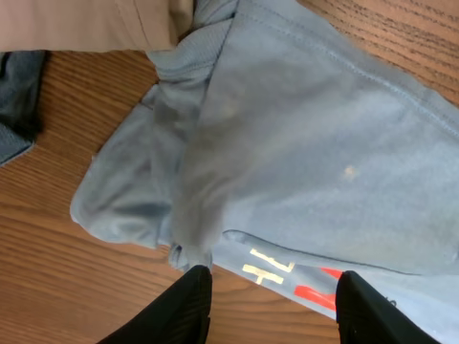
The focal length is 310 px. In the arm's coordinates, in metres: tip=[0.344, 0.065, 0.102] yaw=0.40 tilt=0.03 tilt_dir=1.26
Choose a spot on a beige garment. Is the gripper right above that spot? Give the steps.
Beige garment: pixel (82, 25)
Going straight down, the gripper lands at: (271, 153)
Gap right in the image: about -0.079 m
Gap up in the image: about 0.072 m
Image right, in the arm's axes = (cos(yaw), sin(yaw)) = (cos(0.40), sin(0.40)) = (0.921, 0.389)
Image up, in the arm's axes = (-sin(yaw), cos(yaw)) = (-0.389, 0.921)
Move = gap right * image right + gap up * image up = -0.079 * (0.921, 0.389) + 0.072 * (-0.389, 0.921) = (-0.101, 0.036) m
New position = tip + move = (0.344, 0.065) + (-0.101, 0.036) = (0.243, 0.101) m
Distance to move = sqrt((-0.101)^2 + 0.036^2) = 0.107 m
Lined up (within 0.02 m)? 0.107 >= 0.02, so no
